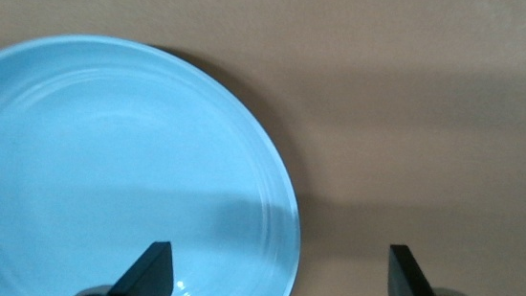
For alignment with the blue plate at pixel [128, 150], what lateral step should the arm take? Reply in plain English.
8.5 centimetres left or so.

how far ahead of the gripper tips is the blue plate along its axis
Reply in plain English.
Still 3.9 centimetres.

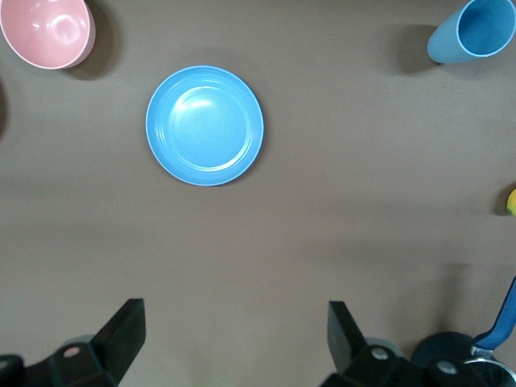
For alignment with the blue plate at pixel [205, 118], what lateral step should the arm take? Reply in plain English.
8.0 centimetres left or so.

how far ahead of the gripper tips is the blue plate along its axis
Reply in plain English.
Still 39.5 centimetres.

